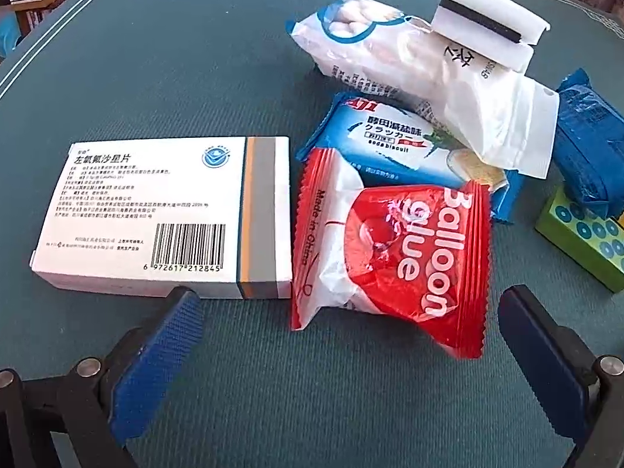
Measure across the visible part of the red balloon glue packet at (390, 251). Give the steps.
True size ≈ 6.5 cm
Edge pixels: (295, 236), (488, 268)
Apparent size = √((488 − 295)² + (268 − 236)²) = 196 px
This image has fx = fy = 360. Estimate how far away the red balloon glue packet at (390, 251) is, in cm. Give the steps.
Depth = focal length × true size ÷ apparent size = 360 × 6.5 ÷ 196 = 11.9 cm
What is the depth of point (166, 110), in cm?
17.4
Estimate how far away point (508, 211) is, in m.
0.15
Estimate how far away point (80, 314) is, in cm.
10.3
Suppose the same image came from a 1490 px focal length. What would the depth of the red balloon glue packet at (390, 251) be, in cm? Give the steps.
Depth = focal length × true size ÷ apparent size = 1490 × 6.5 ÷ 196 = 49.4 cm
